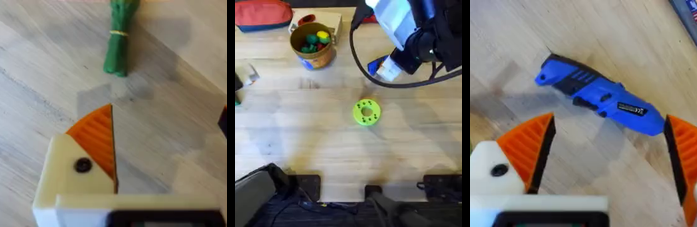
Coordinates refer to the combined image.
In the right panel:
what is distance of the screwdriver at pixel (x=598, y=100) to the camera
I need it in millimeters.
305 mm
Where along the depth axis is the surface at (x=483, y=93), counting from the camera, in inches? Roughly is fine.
11 in
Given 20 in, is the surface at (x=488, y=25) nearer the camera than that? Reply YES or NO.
YES
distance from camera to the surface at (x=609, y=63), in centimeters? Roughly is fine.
35 cm
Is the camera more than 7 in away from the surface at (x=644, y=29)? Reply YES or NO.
YES
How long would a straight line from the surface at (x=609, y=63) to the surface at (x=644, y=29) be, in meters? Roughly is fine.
0.09 m
